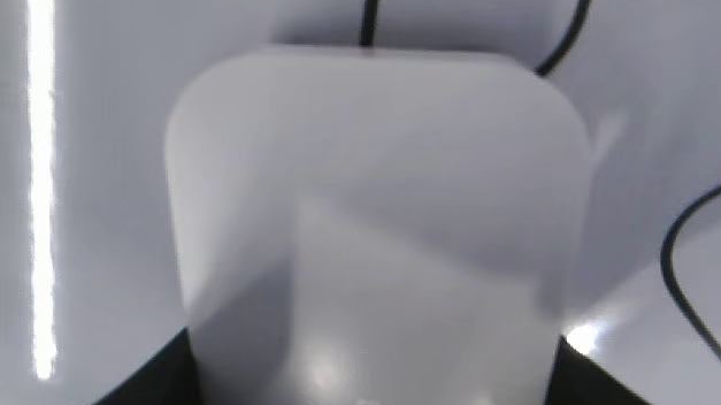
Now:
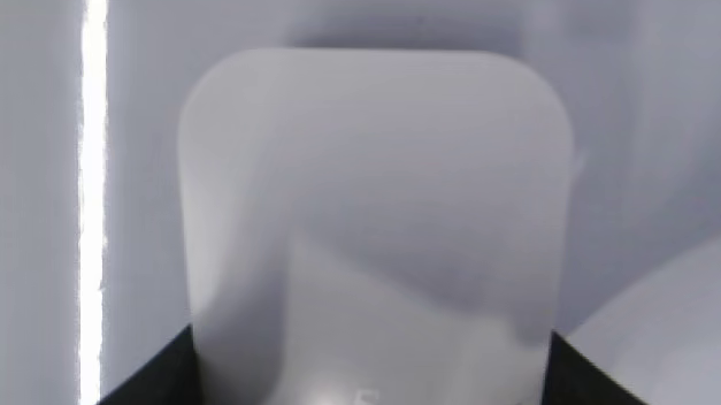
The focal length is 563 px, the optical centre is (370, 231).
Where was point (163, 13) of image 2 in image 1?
out of view
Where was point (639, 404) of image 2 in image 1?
on the gripper
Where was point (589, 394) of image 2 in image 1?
on the gripper
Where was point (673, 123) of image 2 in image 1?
out of view
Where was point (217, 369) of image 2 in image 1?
on the gripper
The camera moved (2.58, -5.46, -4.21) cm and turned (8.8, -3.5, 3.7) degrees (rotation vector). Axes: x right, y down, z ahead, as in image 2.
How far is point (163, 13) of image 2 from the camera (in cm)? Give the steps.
Same point in image 1: out of view, so can't triangulate
Depth ≈ 10.6 cm
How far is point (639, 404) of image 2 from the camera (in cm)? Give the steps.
Same point in image 1: it moves with the camera, so can't triangulate
Depth ≈ 8.2 cm
